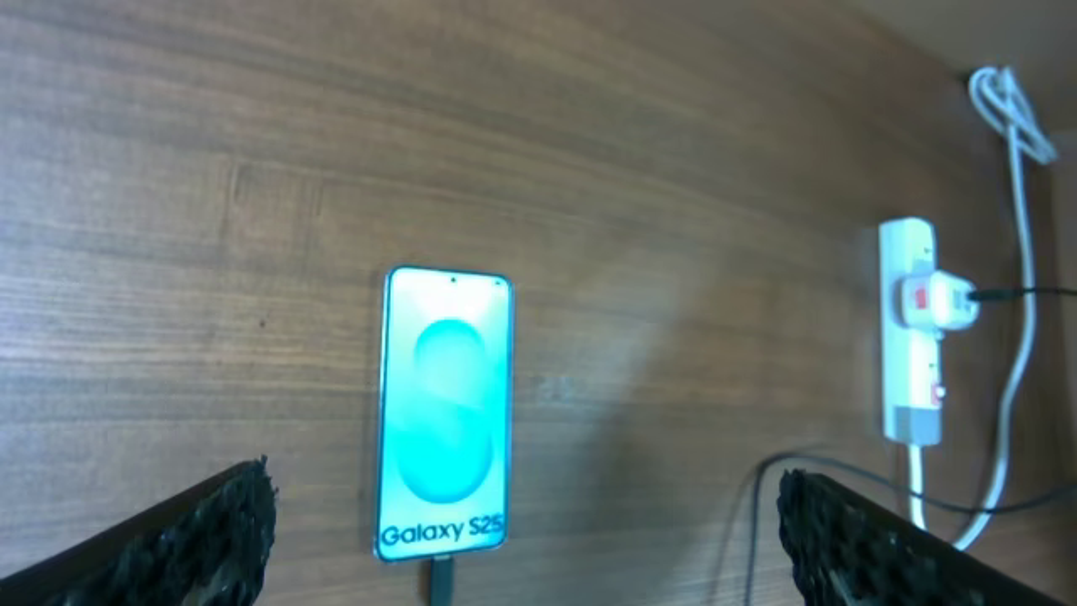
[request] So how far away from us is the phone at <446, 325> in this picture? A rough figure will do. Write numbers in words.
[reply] two hundred eighty-six millimetres
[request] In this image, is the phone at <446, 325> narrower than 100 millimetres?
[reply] yes
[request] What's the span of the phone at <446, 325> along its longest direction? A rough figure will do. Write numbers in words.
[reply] one hundred forty-three millimetres
